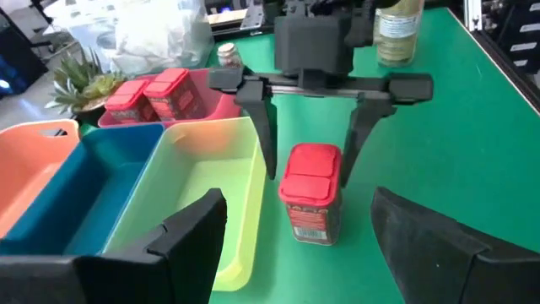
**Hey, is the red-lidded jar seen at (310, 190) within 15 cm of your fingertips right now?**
yes

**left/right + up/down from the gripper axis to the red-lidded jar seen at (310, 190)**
2.0 cm right; 4.7 cm down

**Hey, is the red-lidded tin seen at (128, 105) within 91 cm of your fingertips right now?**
yes

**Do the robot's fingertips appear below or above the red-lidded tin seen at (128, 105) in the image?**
below

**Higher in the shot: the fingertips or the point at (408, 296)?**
the fingertips

